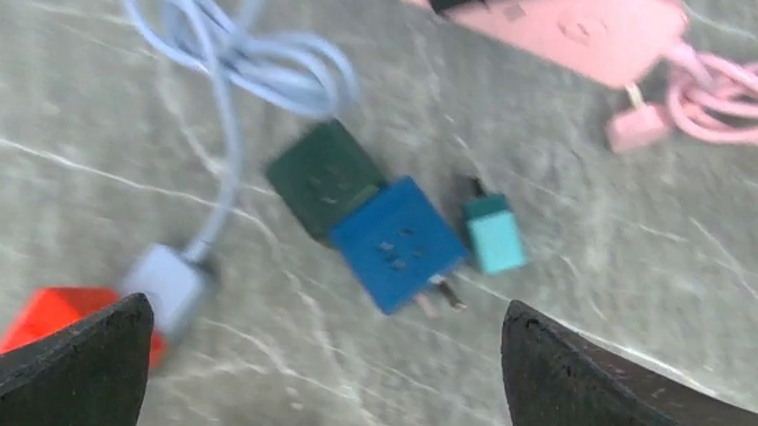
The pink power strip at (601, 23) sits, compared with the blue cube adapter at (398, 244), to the right in the photo.
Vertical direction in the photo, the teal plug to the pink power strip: up.
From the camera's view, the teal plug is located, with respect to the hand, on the right.
